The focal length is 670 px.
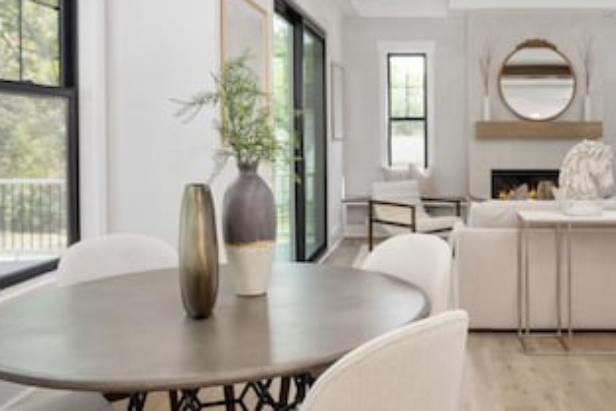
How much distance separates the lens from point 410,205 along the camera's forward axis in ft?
18.8

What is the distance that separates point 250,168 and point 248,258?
10.6 inches

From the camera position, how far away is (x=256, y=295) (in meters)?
2.07

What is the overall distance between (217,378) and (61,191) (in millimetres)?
2056

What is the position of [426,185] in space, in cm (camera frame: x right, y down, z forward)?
(129, -22, 714)

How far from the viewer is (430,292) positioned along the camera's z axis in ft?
6.99

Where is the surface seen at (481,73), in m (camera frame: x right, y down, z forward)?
(1.94, -1.47, 7.18)

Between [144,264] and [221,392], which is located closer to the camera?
[144,264]

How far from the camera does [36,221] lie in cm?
302

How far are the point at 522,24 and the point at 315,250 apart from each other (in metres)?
3.45

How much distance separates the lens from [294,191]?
5.42 metres

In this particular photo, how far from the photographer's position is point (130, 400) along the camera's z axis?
2399 millimetres

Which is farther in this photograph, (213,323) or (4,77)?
(4,77)

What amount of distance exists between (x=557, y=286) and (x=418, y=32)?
440 centimetres

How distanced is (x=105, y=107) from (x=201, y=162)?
52cm

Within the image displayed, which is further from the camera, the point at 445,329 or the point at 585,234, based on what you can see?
the point at 585,234

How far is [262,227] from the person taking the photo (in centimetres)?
203

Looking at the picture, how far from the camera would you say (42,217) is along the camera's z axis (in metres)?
3.06

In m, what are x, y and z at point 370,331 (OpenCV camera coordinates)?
(0.15, 0.30, 1.61)

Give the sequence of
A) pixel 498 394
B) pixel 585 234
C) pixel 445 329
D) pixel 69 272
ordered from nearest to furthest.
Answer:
pixel 445 329 < pixel 69 272 < pixel 498 394 < pixel 585 234

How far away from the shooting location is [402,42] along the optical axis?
751 cm

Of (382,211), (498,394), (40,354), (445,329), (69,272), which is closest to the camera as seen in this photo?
(445,329)

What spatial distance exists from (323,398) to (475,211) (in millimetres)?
2940
